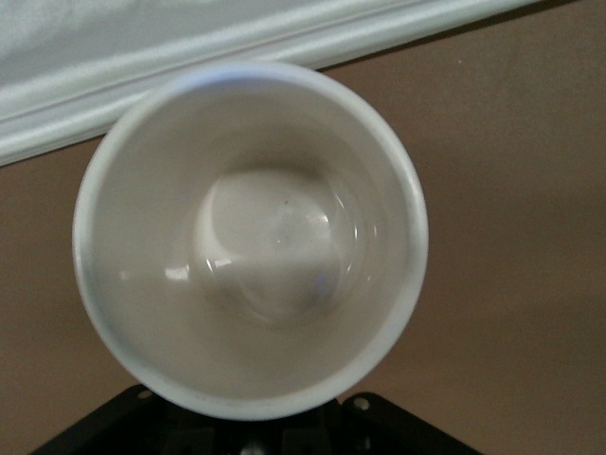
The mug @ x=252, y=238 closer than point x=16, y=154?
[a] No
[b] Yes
[b] Yes
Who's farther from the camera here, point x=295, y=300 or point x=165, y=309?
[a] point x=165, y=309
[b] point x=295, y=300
[b] point x=295, y=300
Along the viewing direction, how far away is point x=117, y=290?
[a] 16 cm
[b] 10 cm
[b] 10 cm
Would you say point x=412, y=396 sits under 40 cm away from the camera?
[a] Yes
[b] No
[a] Yes
